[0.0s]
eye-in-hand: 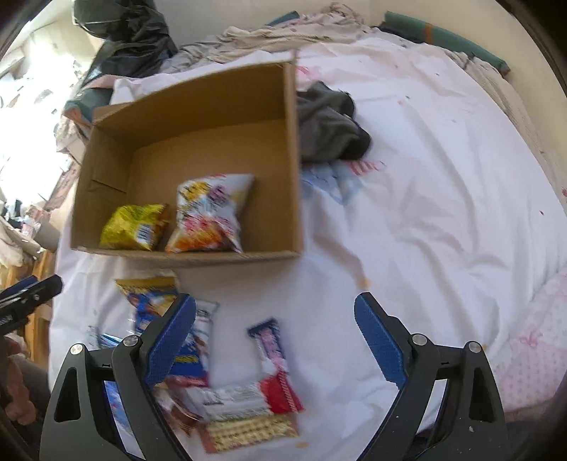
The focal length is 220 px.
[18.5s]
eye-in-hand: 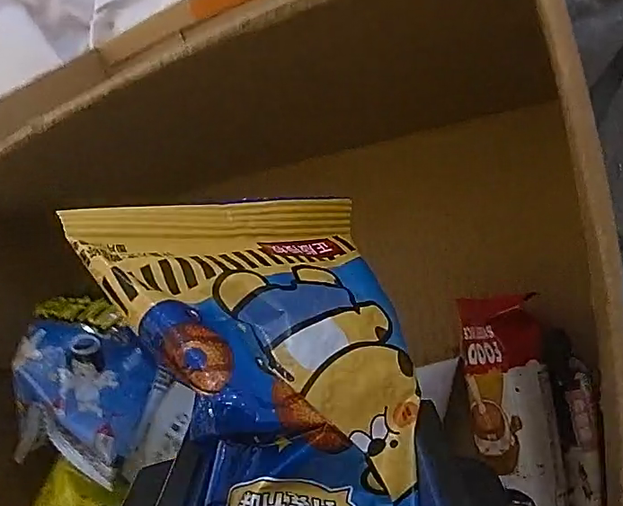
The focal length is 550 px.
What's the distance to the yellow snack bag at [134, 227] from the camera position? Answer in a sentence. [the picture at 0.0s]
The depth is 0.22m.
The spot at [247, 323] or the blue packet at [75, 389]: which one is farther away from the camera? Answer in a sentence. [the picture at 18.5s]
The blue packet at [75, 389] is the more distant one.
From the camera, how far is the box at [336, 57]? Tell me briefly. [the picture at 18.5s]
Somewhere near 0.14m.
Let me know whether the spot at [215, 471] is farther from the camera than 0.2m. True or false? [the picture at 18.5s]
false
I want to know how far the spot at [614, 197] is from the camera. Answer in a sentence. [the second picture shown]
That's 0.18m.
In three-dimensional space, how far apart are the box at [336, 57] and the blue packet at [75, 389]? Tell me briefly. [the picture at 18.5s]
0.16m
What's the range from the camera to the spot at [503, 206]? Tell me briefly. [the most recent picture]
0.19m from the camera.
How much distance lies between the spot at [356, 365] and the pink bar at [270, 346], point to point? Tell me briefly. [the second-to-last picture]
About 0.08m.
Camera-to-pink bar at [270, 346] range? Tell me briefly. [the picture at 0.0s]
0.18m from the camera.
